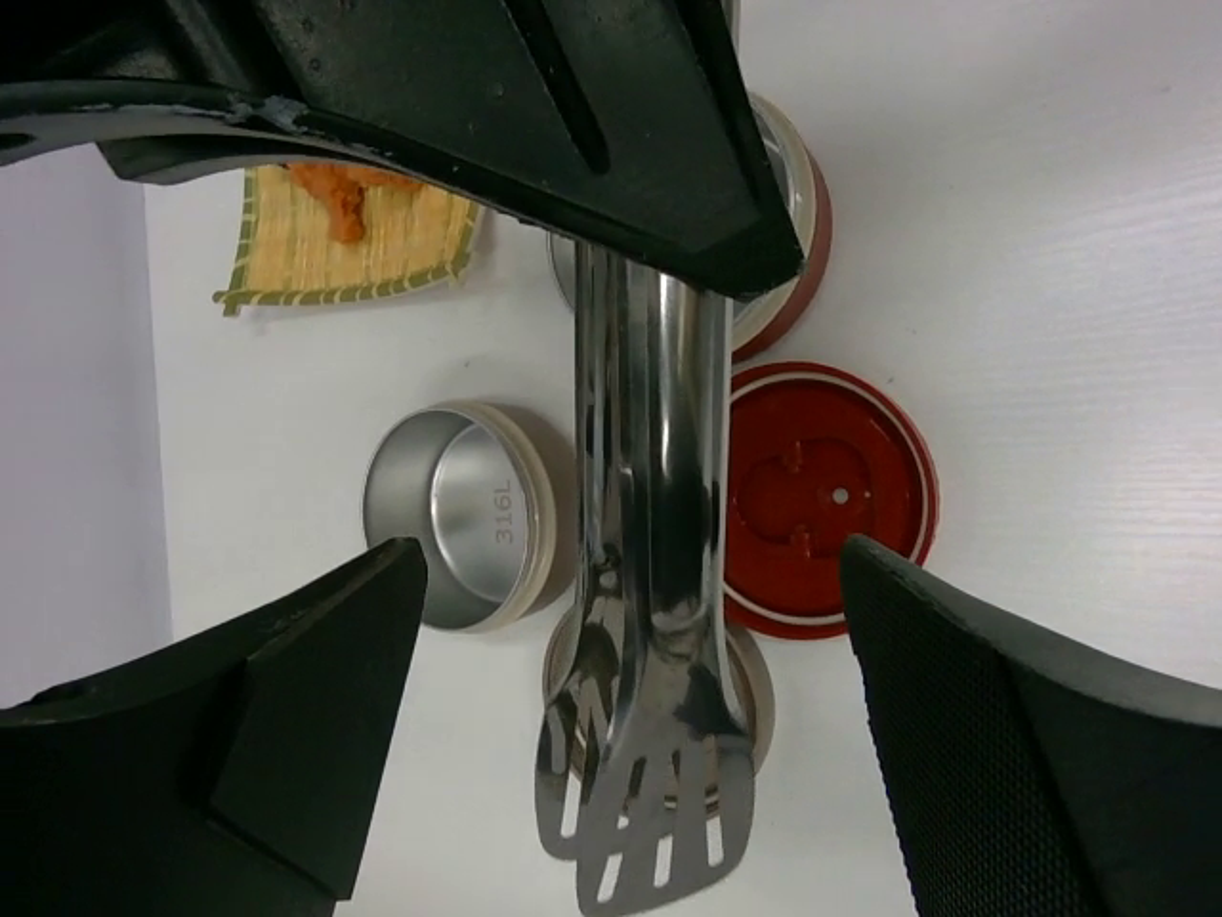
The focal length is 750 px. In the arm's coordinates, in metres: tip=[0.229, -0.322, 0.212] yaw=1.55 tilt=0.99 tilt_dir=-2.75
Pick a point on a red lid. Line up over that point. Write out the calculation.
Red lid: at (829, 463)
Spot straight below the gripper: (625, 555)
Error right in the image ≈ -0.014 m, after correcting for the viewing angle (in raw pixels, the point is right of the landing spot)
Error up in the image ≈ 0.017 m
Image right, in the arm's axes = (cos(yaw), sin(yaw)) = (cos(1.55), sin(1.55)) = (0.021, 1.000)
Image up, in the arm's axes = (-sin(yaw), cos(yaw)) = (-1.000, 0.021)
Move = error right * image right + error up * image up = -0.014 * (0.021, 1.000) + 0.017 * (-1.000, 0.021) = (-0.017, -0.014) m
New position = tip + move = (0.229, -0.322) + (-0.017, -0.014) = (0.212, -0.336) m
Length of the move = sqrt((-0.017)^2 + (-0.014)^2) = 0.022 m
Already lined up (within 0.02 m)? 0.022 >= 0.02, so no
